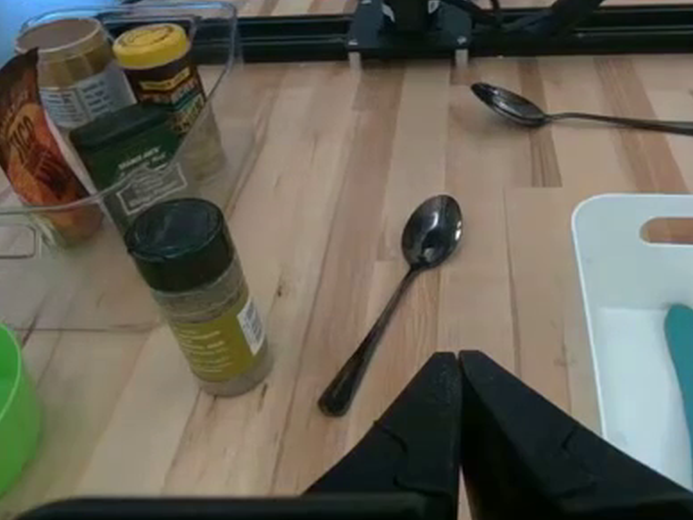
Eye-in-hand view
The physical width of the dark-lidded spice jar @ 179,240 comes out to 3.9 centimetres.
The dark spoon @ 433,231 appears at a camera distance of 37.8 centimetres.
